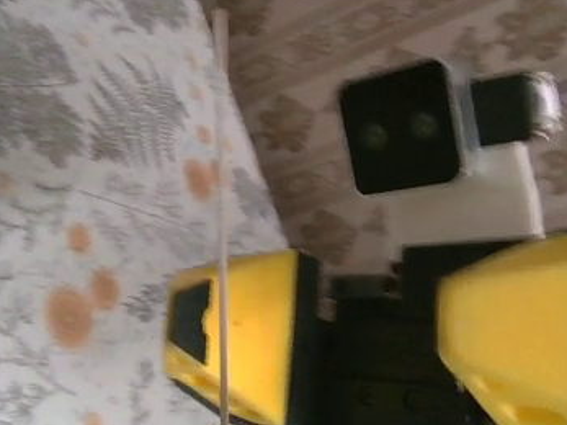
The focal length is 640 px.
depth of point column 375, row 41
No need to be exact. About 27 in.
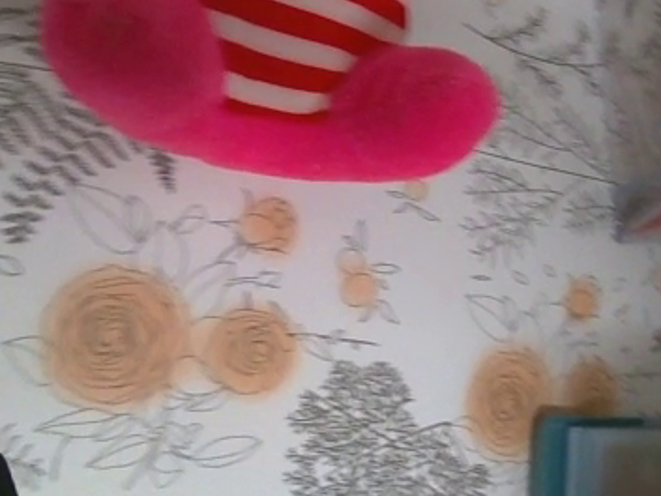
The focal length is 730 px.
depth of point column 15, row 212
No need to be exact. About 8 in.
